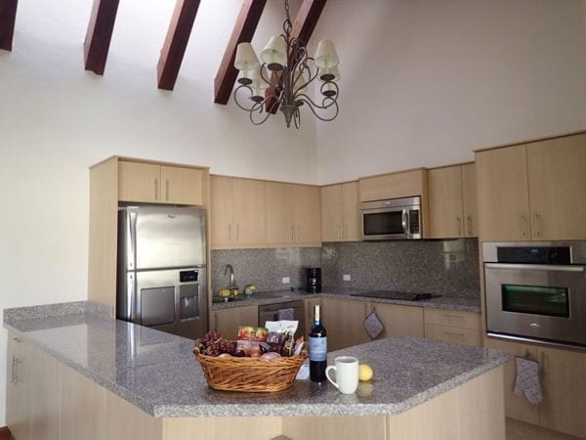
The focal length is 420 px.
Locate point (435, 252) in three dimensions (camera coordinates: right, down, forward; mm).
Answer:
(1428, 329, 4238)

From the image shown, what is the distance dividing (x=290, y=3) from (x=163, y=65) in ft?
7.39

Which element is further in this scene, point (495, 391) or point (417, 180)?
point (417, 180)

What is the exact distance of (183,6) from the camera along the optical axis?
3781 mm

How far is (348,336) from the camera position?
4320 millimetres

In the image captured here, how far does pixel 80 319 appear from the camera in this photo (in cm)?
312

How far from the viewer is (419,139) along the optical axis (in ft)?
14.5

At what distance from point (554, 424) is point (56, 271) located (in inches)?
151

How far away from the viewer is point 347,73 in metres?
5.17

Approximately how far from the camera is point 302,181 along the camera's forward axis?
532 cm

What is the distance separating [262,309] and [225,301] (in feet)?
1.21

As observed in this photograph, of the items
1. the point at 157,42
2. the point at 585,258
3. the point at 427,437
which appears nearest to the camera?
the point at 427,437

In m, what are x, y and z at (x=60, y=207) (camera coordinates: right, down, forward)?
(-1.89, -0.10, 3.42)

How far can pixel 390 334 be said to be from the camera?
3.96m

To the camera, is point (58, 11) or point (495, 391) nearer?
point (495, 391)

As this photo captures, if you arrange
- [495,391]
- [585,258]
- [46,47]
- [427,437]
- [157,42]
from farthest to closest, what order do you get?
[157,42], [46,47], [585,258], [495,391], [427,437]

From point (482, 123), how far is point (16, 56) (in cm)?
401

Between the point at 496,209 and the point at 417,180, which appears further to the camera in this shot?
the point at 417,180

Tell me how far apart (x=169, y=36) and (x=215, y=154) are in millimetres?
1213

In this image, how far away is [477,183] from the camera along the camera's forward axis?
133 inches

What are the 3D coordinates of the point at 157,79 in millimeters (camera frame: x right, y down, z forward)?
(-1318, -1366, 4109)

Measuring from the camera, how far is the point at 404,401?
1.30 metres

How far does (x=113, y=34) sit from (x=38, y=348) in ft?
9.25
